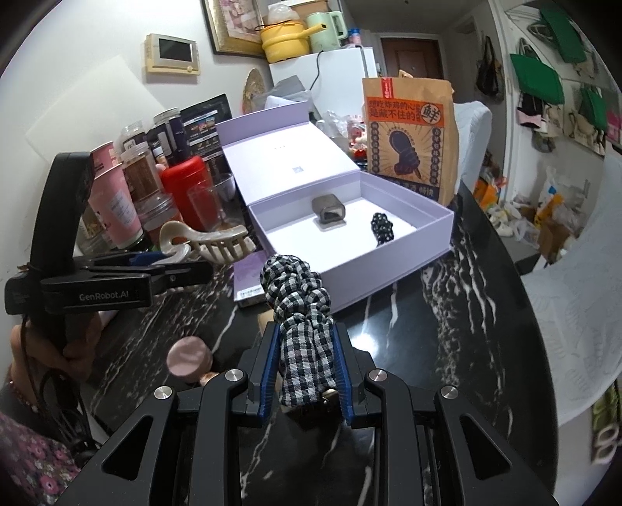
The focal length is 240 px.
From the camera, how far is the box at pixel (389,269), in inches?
Approximately 10.0 in.
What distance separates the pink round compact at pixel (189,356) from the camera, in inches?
Approximately 8.3 in.
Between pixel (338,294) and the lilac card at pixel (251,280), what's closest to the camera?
Pixel (338,294).
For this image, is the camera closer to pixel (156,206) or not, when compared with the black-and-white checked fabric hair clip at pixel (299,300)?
No.
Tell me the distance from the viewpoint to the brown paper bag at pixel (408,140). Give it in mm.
Approximately 331 mm.
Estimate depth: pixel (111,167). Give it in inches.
Approximately 10.0 in.
